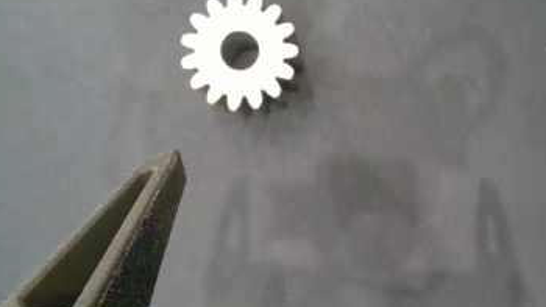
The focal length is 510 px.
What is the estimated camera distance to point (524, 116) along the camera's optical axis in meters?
0.200

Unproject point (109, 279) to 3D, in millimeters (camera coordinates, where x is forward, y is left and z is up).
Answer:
(85, 26, -21)

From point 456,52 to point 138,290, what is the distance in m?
0.162

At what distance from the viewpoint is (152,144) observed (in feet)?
0.719

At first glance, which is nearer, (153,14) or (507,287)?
(507,287)

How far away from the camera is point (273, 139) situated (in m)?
0.213

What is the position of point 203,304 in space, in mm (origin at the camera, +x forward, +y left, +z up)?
(215, 29, -64)

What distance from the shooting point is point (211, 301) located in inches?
8.44

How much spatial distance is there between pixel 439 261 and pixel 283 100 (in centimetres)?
9.3

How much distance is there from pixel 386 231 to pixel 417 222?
1.4cm

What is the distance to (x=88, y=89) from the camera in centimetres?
22.3

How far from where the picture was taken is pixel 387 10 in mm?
209

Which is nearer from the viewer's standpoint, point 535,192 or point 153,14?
point 535,192

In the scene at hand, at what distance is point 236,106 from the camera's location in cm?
19.1

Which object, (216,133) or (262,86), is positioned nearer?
(262,86)

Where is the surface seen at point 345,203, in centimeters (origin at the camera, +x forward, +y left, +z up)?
(20.9, -3.1, -2.1)

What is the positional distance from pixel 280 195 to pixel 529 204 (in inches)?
4.10

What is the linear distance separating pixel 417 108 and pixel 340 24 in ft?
0.154

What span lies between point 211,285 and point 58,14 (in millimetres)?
131

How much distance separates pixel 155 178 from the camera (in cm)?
11.2

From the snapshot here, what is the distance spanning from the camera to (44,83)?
226 millimetres
